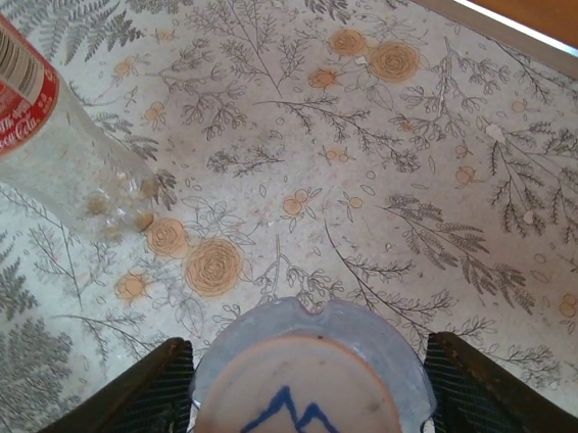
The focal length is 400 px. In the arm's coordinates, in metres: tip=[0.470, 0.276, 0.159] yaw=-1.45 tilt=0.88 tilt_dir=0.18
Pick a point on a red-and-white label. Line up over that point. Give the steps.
Red-and-white label: at (16, 83)
Where the gripper would land: (311, 353)
Offset right in the image ≈ -0.111 m
Offset up in the image ≈ 0.099 m
Image right, in the arm's axes = (cos(yaw), sin(yaw)) = (cos(-1.45), sin(-1.45)) = (0.121, -0.993)
Image up, in the arm's axes = (-sin(yaw), cos(yaw)) = (0.993, 0.121)
Move = offset right × image right + offset up × image up = -0.111 × (0.121, -0.993) + 0.099 × (0.993, 0.121) = (0.085, 0.122) m
New position = tip + move = (0.470, 0.276) + (0.085, 0.122) = (0.555, 0.398) m
Distance to move = √(0.085² + 0.122²) = 0.149 m
Lined up already (within 0.02 m)? 0.149 ≥ 0.02, so no
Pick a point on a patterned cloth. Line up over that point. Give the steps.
Patterned cloth: at (347, 147)
Where the gripper would land: (311, 353)
Offset right in the image ≈ 0.018 m
Offset up in the image ≈ 0.150 m
Image right, in the arm's axes = (cos(yaw), sin(yaw)) = (cos(-1.45), sin(-1.45)) = (0.121, -0.993)
Image up, in the arm's axes = (-sin(yaw), cos(yaw)) = (0.993, 0.121)
Move = offset right × image right + offset up × image up = 0.018 × (0.121, -0.993) + 0.150 × (0.993, 0.121) = (0.151, 0.000) m
New position = tip + move = (0.470, 0.276) + (0.151, 0.000) = (0.621, 0.276) m
Distance to move = √(0.151² + 0.000²) = 0.151 m
Lined up already (within 0.02 m)? 0.151 ≥ 0.02, so no
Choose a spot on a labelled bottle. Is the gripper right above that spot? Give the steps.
Labelled bottle: at (39, 144)
Where the gripper would land: (311, 353)
Offset right in the image ≈ -0.118 m
Offset up in the image ≈ 0.090 m
Image right, in the arm's axes = (cos(yaw), sin(yaw)) = (cos(-1.45), sin(-1.45)) = (0.121, -0.993)
Image up, in the arm's axes = (-sin(yaw), cos(yaw)) = (0.993, 0.121)
Move = offset right × image right + offset up × image up = -0.118 × (0.121, -0.993) + 0.090 × (0.993, 0.121) = (0.075, 0.128) m
New position = tip + move = (0.470, 0.276) + (0.075, 0.128) = (0.545, 0.404) m
Distance to move = √(0.075² + 0.128²) = 0.148 m
Lined up (within 0.02 m)? 0.148 ≥ 0.02, so no
